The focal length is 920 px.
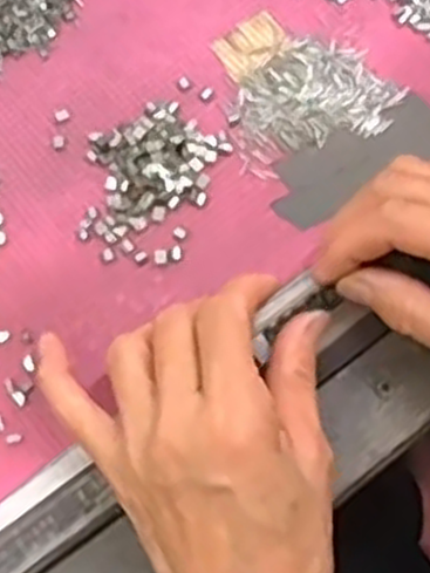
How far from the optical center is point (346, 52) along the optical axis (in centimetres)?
43.8

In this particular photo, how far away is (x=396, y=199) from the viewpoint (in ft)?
1.19

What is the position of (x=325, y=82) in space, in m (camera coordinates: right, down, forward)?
(0.053, -0.098, 0.433)

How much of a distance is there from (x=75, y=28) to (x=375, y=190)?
0.596ft

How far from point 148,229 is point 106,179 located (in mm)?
32

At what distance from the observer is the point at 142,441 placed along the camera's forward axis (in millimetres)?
343

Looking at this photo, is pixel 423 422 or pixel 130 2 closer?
pixel 423 422

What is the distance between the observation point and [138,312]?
0.41 meters

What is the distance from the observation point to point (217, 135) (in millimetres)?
426

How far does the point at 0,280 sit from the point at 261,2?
0.619ft

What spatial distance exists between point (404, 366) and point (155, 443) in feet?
0.42

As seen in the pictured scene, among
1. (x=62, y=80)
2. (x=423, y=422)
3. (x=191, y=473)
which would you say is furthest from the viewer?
(x=62, y=80)

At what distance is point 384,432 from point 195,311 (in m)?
0.10

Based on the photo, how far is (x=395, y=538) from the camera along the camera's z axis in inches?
23.90

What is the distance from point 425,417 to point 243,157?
0.14 m

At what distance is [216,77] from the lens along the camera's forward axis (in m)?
0.44

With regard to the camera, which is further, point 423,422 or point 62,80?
point 62,80

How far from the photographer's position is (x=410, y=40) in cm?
43.9

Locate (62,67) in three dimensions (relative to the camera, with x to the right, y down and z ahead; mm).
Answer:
(-76, -109, 443)

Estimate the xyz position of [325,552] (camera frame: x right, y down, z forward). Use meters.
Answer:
(0.037, 0.090, 0.340)

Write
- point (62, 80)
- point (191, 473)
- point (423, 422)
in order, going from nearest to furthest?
point (191, 473) → point (423, 422) → point (62, 80)

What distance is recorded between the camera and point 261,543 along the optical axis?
0.33 meters
